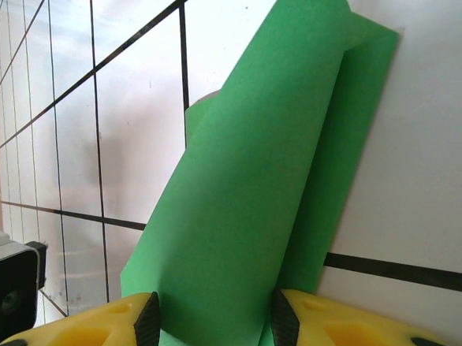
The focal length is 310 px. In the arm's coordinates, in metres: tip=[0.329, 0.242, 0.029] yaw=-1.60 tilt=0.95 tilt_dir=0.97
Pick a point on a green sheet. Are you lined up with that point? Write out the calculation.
Green sheet: at (210, 251)
Where the gripper would land if lowered straight down: (216, 307)
Error right in the picture ≈ 0.001 m
Error up in the picture ≈ 0.018 m
Picture right, in the arm's axes = (cos(yaw), sin(yaw)) = (cos(-1.60), sin(-1.60)) = (-0.029, -1.000)
Picture up, in the arm's axes = (-sin(yaw), cos(yaw)) = (1.000, -0.029)
Move = error right * picture right + error up * picture up = 0.001 * (-0.029, -1.000) + 0.018 * (1.000, -0.029) = (0.018, -0.002) m
New position = tip + move = (0.329, 0.242) + (0.018, -0.002) = (0.347, 0.240) m
Distance to move = sqrt(0.018^2 + (-0.002)^2) = 0.018 m
Lined up (within 0.02 m)? 0.018 < 0.02, so yes
